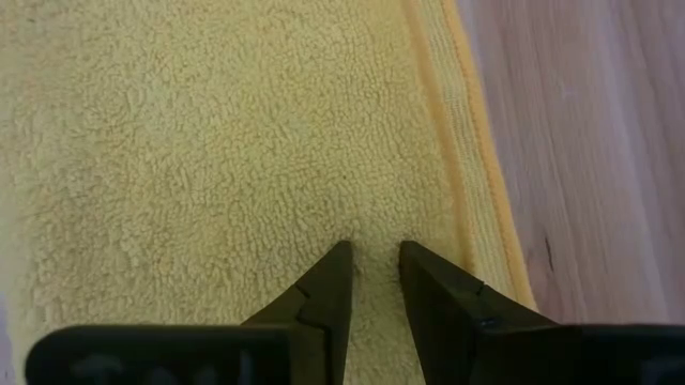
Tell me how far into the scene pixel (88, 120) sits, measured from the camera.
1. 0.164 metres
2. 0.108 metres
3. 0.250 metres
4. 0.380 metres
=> 2.
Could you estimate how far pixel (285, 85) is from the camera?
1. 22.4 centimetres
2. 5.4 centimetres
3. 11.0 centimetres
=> 3.
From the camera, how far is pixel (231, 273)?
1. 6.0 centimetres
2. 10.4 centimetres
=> 2.
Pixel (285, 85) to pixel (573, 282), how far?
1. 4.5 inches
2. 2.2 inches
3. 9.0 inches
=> 1.
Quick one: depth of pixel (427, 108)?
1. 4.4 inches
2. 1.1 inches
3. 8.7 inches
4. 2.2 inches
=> 1.
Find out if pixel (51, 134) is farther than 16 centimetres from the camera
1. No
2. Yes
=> 1.
